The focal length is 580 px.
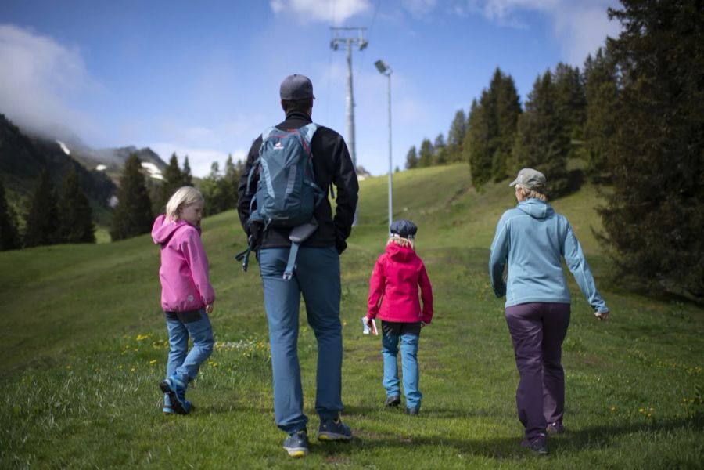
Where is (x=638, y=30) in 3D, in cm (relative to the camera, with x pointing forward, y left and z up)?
(2481, -1230, 878)

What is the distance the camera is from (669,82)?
23.6 metres

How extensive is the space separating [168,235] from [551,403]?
4.29 m

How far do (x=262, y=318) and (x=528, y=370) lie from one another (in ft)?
45.6

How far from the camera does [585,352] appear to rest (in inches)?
511

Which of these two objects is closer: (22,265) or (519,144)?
(22,265)

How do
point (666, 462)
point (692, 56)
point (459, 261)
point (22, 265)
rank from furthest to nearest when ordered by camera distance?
point (22, 265), point (459, 261), point (692, 56), point (666, 462)

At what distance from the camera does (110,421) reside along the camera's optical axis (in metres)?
5.34

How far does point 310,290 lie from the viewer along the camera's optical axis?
14.9 ft

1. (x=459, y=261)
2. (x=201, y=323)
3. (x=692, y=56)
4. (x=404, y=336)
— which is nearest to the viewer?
(x=201, y=323)

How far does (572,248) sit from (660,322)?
16.1 metres

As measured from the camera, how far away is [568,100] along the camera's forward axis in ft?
250

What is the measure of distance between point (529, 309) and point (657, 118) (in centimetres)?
2222

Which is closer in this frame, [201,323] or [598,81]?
[201,323]

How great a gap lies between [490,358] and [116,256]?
4672cm

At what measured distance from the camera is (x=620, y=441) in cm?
541

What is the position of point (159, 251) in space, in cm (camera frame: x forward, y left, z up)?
(4819, 1607, -140)

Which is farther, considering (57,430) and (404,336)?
(404,336)

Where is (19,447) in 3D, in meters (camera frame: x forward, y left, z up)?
(4.64, 2.67, -1.71)

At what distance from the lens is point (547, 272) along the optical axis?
17.5 feet

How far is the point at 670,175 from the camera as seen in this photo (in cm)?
2364

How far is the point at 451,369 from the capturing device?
10695mm

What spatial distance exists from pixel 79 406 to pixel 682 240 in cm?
2368
